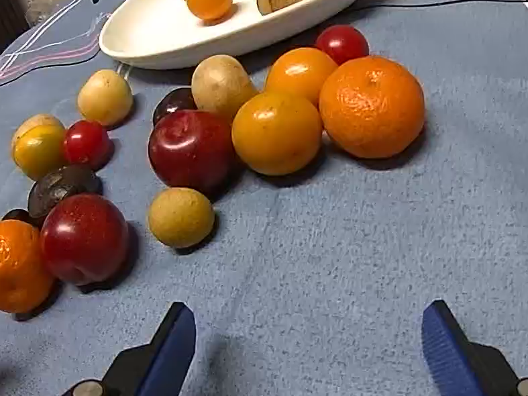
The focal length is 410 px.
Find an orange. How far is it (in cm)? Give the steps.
Pixel: (370, 103)
Endpoints: (319, 107), (424, 107)
Apparent size = 424 - 319 = 105 px
True size ≈ 4.2 cm
Depth = focal length · true size / apparent size = 410 · 4.2 / 105 = 16.4 cm
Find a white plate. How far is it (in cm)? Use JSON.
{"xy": [150, 29], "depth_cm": 33.6}
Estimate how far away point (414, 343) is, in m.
0.120
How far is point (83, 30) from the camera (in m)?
0.435
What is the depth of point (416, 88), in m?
0.157
